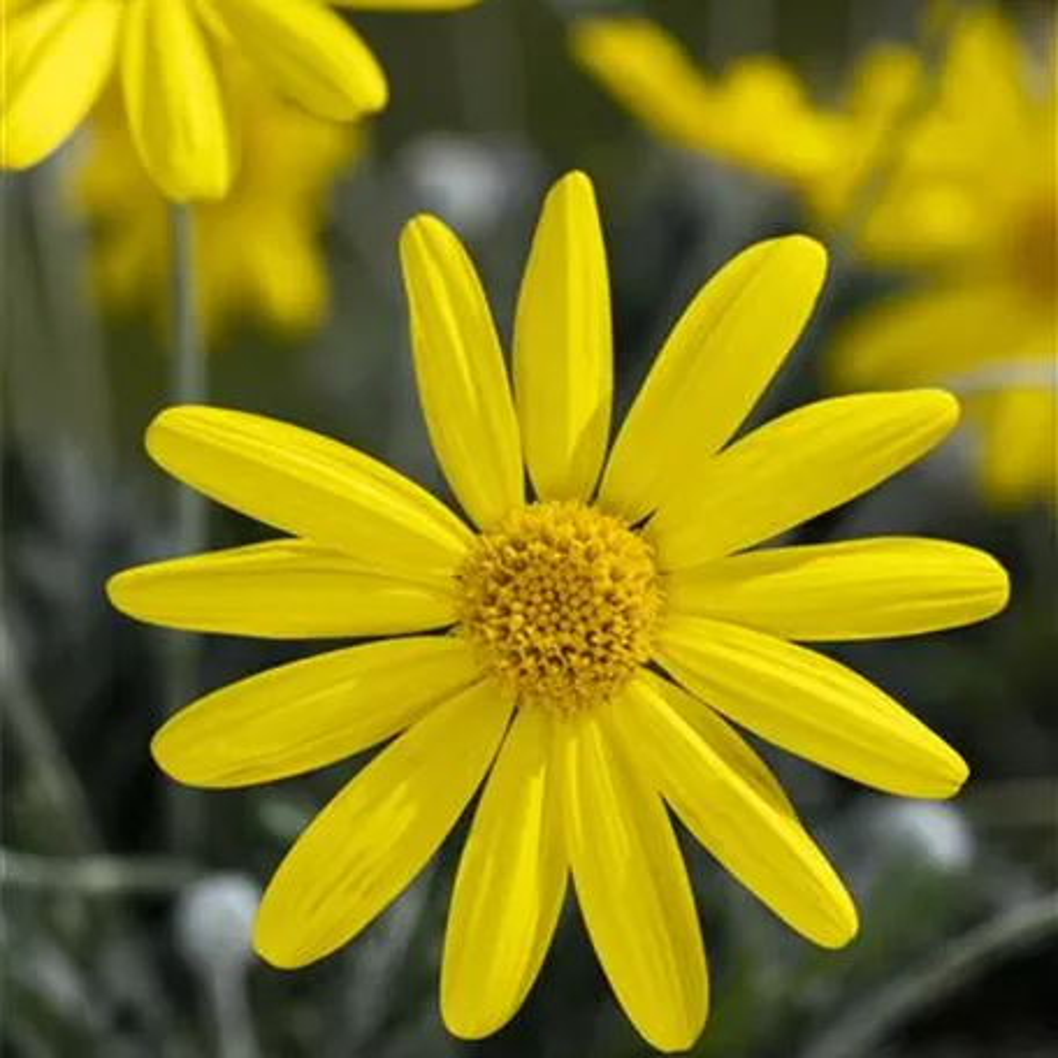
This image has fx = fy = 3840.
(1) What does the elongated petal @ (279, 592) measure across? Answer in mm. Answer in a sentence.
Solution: The breadth of the elongated petal @ (279, 592) is about 5 mm.
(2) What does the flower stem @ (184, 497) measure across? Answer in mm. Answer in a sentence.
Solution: The breadth of the flower stem @ (184, 497) is about 2 mm.
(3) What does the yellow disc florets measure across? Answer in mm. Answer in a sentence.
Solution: The breadth of the yellow disc florets is about 12 mm.
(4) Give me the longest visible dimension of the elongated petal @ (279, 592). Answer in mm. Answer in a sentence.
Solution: The longest measurement of the elongated petal @ (279, 592) is around 20 mm.
